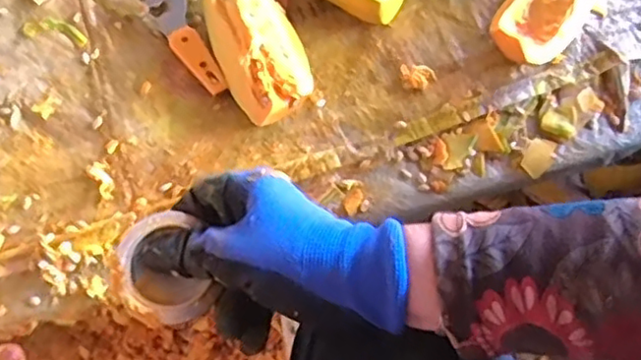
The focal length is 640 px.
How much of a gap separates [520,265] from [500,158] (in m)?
0.274

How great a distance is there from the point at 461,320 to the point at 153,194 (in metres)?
0.329

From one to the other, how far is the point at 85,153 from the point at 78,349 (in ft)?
0.656

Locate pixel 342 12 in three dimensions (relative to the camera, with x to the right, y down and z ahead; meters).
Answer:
(0.024, -0.169, 0.639)

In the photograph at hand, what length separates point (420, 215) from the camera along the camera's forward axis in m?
0.558

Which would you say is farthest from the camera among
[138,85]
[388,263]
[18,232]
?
[138,85]

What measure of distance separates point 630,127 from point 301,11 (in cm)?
34.0

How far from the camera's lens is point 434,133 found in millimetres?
582

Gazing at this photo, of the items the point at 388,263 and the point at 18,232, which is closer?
the point at 388,263

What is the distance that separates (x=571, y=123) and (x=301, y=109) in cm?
25.3

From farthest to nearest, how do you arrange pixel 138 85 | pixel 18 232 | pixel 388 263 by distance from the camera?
pixel 138 85 → pixel 18 232 → pixel 388 263

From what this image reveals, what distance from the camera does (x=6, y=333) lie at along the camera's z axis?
533mm

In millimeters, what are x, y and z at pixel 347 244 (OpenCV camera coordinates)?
(15, 34, 338)

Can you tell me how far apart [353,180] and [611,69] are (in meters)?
0.274

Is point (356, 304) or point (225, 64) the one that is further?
point (225, 64)

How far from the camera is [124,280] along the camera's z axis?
37.0 cm

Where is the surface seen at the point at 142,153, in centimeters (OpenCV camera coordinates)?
(-15.4, -2.3, 57.3)

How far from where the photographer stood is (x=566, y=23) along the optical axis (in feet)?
1.926

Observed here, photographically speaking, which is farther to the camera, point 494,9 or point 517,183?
point 494,9

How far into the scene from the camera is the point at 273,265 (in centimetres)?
34.0

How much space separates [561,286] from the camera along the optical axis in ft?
1.005

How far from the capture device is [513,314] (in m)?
0.315

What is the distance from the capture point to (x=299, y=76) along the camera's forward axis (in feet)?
1.917
